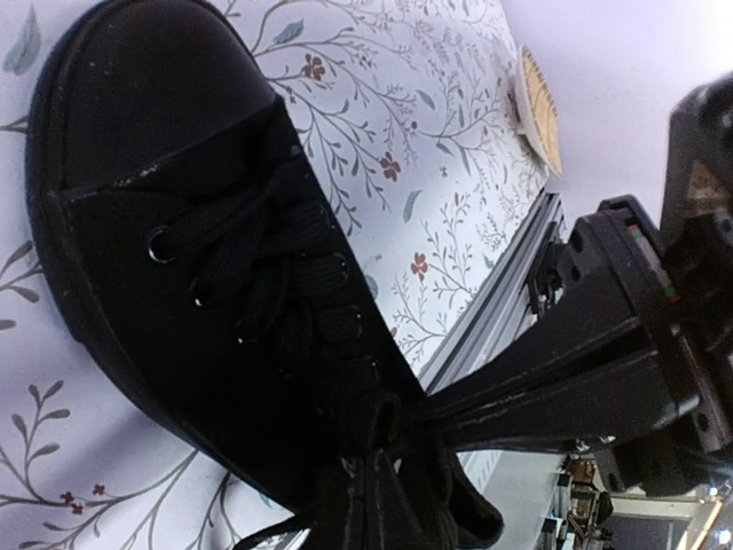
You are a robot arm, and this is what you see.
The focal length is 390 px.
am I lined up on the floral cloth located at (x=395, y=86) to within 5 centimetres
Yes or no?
No

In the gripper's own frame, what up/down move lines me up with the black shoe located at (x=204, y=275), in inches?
1.9 inches up

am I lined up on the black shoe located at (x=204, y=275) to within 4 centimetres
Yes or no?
No

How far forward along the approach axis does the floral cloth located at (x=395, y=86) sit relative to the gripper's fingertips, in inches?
About 7.9 inches

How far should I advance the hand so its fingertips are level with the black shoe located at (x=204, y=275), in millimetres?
About 17 millimetres

